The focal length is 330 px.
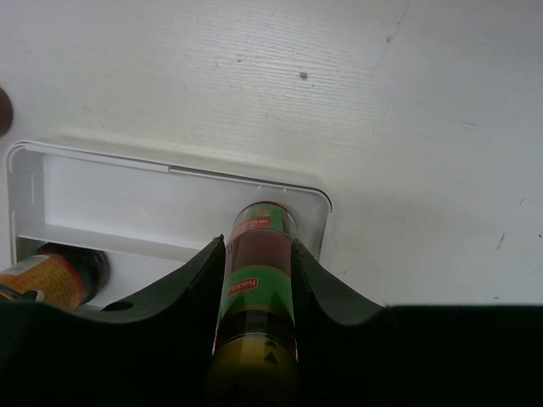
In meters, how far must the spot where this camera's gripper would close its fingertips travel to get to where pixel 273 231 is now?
0.052

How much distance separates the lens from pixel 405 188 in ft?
0.960

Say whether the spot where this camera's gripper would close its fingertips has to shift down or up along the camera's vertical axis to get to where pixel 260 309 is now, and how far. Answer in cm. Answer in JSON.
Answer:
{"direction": "down", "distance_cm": 2.2}

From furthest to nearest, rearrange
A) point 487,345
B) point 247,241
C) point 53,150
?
point 53,150 → point 247,241 → point 487,345

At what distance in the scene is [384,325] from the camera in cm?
3.8

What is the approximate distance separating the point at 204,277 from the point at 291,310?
0.160 ft

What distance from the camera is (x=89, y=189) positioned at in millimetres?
307

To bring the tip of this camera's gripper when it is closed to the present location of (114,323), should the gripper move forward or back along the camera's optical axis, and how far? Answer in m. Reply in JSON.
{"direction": "back", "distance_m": 0.103}

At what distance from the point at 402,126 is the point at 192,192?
19.2 cm

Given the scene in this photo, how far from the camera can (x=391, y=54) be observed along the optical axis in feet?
0.879

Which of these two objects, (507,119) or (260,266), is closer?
(260,266)

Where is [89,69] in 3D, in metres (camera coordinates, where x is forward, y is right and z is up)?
(0.289, -0.160, 0.122)

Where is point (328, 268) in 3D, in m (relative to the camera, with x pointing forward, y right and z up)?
(0.316, 0.054, -0.057)

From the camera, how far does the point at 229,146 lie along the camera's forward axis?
29.6cm

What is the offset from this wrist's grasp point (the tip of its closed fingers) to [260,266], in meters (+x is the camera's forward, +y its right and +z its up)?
(0.012, 0.001, -0.012)

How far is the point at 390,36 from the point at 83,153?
26.8 cm

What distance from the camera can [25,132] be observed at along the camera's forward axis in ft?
1.008

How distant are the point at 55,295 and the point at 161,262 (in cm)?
9.2

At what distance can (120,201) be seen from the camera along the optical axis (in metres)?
0.308

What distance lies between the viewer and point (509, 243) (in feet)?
0.973

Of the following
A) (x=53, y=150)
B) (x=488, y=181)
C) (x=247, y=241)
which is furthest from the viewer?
(x=488, y=181)

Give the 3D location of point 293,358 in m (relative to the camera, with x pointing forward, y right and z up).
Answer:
(0.105, 0.007, -0.048)

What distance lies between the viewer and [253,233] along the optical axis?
0.649 ft

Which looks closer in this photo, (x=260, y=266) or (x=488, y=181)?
(x=260, y=266)

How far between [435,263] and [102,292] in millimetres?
327

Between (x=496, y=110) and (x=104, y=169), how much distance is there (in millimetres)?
343

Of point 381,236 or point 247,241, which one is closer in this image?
point 247,241
